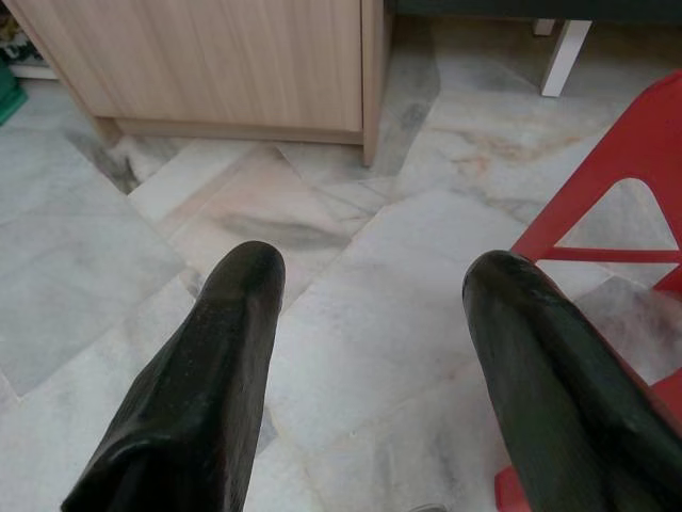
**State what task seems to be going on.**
Unclear; no task is evident

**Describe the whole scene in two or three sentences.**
Two dark gripper fingers point forward over a pale marble-tiled floor with grey and brownish veining. A light wood-grain piece of furniture stands at the top left, and a red plastic piece of furniture with cut-out openings is on the right. A white leg under a dark surface is visible at the top right, and a bit of something green shows at the left edge.

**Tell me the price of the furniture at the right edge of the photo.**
Can't tell from the photo

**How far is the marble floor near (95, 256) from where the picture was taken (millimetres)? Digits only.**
771

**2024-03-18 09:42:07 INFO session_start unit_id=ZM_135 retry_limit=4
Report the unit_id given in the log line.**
The unit_id in the log line is ZM_135.

